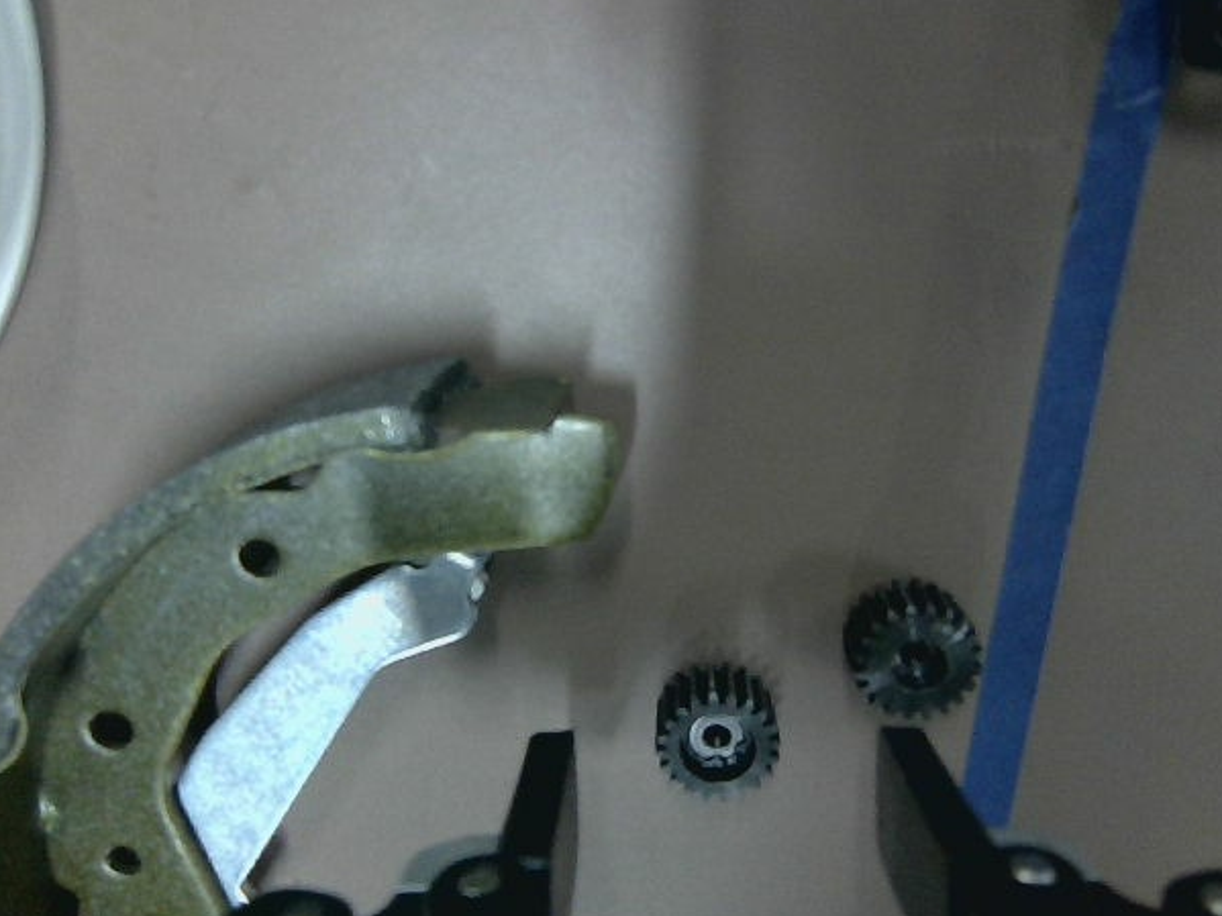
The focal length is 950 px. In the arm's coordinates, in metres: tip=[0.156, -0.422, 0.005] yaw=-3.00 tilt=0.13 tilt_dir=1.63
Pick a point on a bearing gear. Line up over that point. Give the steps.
Bearing gear: pixel (912, 641)
Where the gripper would land: (723, 757)
Error right in the image ≈ 0.032 m
Error up in the image ≈ 0.022 m
Image right, in the arm's axes = (cos(yaw), sin(yaw)) = (cos(-3.00), sin(-3.00)) = (-0.990, -0.141)
Image up, in the arm's axes = (-sin(yaw), cos(yaw)) = (0.141, -0.990)
Move = error right * image right + error up * image up = 0.032 * (-0.990, -0.141) + 0.022 * (0.141, -0.990) = (-0.029, -0.026) m
Goal = tip + move = (0.156, -0.422) + (-0.029, -0.026) = (0.127, -0.448) m
Distance to move = sqrt((-0.029)^2 + (-0.026)^2) = 0.039 m
Lined up before the move (within 0.02 m)? 0.039 >= 0.02, so no
